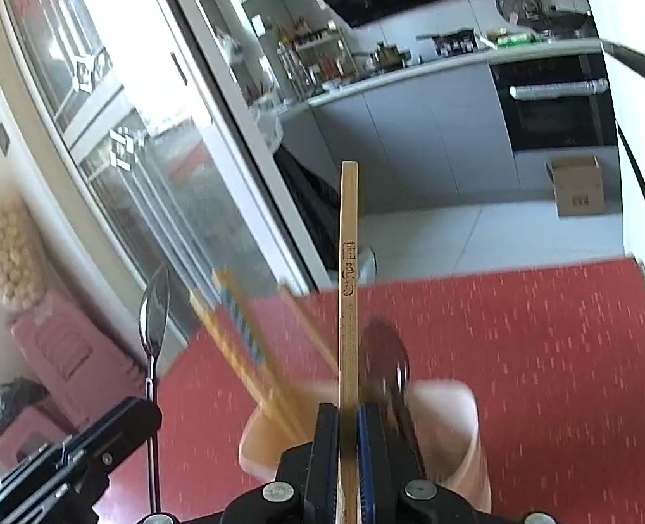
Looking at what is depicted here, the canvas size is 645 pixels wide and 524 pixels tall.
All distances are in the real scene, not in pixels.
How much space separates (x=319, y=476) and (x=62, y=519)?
103 millimetres

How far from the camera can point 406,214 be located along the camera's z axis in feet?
7.18

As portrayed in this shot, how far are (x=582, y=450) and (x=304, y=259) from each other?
0.56 meters

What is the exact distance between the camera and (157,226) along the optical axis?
0.90 meters

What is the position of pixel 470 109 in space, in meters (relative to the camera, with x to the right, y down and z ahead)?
(0.688, -0.750, 1.674)

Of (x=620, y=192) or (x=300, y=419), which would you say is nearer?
(x=300, y=419)

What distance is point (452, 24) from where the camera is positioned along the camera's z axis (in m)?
1.87

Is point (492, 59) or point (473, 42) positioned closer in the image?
point (492, 59)

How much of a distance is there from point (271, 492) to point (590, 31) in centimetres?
198.9

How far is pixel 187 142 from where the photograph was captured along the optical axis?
0.69m

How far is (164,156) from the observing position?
752 millimetres

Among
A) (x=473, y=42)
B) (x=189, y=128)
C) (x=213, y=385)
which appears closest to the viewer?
(x=213, y=385)

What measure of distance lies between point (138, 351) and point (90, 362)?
0.22 metres

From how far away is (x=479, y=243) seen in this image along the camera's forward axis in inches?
64.39

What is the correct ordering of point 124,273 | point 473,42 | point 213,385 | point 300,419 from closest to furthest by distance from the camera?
point 300,419 < point 213,385 < point 124,273 < point 473,42

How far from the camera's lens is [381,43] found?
84.62 inches

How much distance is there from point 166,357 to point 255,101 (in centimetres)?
171.0

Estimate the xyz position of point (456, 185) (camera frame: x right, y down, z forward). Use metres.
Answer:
(0.696, -0.422, 1.957)

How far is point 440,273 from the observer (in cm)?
157.4

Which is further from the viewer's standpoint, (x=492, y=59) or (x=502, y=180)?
(x=502, y=180)

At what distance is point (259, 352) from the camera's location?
28.1cm

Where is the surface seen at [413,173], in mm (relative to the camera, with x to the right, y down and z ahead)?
(484, -490, 2055)

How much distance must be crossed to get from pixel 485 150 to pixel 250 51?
156.9 centimetres
